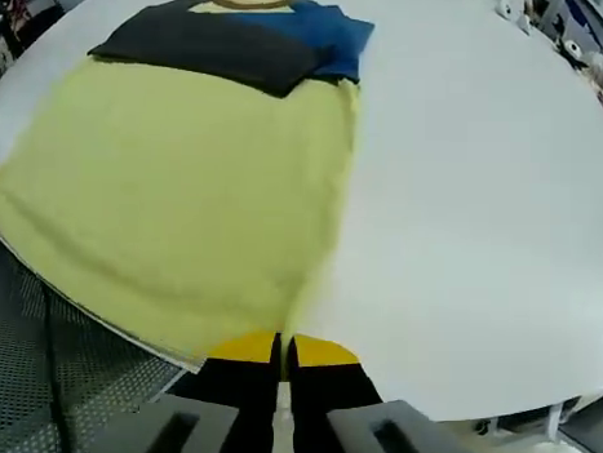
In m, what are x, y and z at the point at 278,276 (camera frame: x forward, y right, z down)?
(0.145, -0.012, 0.027)

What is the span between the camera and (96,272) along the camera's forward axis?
0.14 meters

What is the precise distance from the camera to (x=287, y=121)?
19.6 centimetres

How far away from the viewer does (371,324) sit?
0.15m

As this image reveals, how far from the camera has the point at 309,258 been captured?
0.506 ft

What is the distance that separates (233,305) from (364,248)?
8.6 centimetres

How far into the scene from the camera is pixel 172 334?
0.422 feet

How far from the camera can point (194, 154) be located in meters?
0.18

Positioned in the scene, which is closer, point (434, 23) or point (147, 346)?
point (147, 346)

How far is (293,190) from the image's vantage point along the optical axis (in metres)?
0.17

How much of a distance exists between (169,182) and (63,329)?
0.13m

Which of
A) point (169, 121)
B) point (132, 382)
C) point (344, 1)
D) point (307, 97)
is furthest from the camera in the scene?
point (344, 1)

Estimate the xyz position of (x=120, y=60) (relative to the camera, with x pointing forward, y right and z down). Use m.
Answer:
(0.222, -0.210, -0.195)

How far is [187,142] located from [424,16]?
1.420 feet

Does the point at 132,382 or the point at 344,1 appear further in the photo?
the point at 344,1

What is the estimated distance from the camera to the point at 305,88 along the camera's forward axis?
0.21 metres

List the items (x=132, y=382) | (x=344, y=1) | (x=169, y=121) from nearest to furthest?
1. (x=132, y=382)
2. (x=169, y=121)
3. (x=344, y=1)

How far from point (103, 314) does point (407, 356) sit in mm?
186

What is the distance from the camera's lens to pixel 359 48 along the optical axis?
0.772 feet

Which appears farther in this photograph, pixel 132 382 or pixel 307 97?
pixel 307 97

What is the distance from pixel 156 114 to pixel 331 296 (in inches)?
7.73

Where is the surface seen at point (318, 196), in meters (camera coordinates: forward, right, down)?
(0.173, 0.011, -0.019)

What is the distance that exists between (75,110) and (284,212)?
251mm
